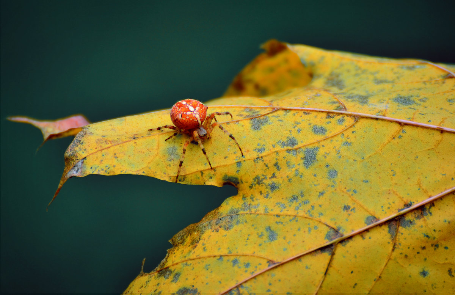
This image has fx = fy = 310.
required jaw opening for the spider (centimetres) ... 2
